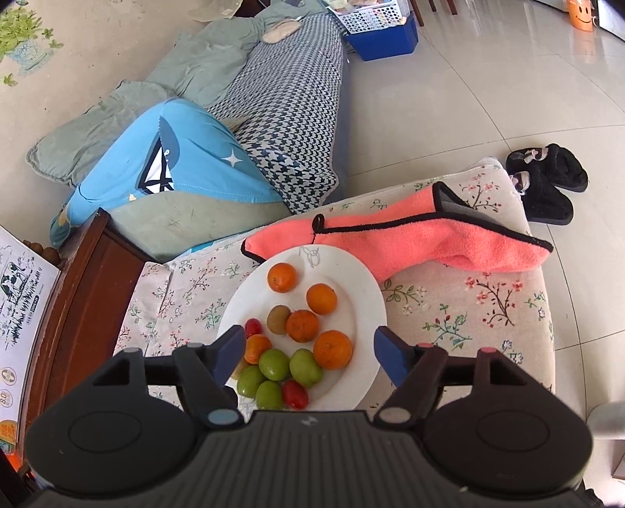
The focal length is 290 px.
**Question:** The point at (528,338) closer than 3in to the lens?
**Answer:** No

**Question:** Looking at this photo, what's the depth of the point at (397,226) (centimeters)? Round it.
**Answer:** 24cm

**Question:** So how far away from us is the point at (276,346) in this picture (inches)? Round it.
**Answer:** 11in

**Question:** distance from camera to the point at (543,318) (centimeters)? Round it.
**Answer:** 18cm

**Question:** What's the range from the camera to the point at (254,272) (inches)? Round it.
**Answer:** 14in

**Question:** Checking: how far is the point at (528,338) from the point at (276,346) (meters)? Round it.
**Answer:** 0.24m

